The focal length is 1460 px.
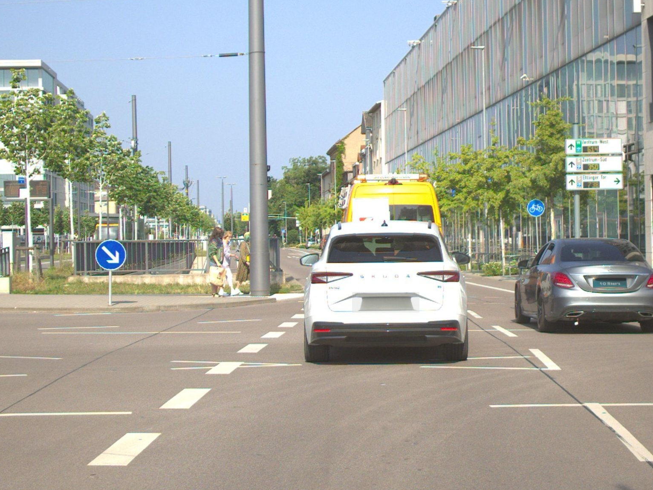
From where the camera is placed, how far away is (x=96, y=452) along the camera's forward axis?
9936 mm

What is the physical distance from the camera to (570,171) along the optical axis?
166ft

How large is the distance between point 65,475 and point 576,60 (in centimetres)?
5943

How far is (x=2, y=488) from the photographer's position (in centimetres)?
851

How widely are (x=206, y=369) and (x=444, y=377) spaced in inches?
108

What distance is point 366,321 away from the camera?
15.2 m

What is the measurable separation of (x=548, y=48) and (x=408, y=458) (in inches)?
2538

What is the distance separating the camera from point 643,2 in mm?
54237

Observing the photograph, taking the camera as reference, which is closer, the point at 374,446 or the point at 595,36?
the point at 374,446

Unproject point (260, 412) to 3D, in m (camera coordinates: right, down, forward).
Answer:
(-0.54, 1.36, 11.95)

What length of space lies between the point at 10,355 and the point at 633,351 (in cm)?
757

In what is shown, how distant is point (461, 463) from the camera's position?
9395mm

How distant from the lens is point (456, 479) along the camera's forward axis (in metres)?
8.87

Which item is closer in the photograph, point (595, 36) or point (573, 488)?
point (573, 488)

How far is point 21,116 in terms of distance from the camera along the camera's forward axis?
133 feet

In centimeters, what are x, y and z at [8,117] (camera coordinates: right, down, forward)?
(-883, -353, 4068)

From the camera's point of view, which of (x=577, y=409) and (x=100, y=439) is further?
(x=577, y=409)

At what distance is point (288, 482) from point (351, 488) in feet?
1.36

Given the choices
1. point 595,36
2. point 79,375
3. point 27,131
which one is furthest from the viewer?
point 595,36

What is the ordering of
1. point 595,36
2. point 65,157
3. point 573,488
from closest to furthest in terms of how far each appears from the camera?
point 573,488, point 65,157, point 595,36

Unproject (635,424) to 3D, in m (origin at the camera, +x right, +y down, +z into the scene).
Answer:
(2.38, 1.37, 11.23)

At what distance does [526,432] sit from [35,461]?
11.7ft

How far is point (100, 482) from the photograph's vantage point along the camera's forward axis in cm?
872
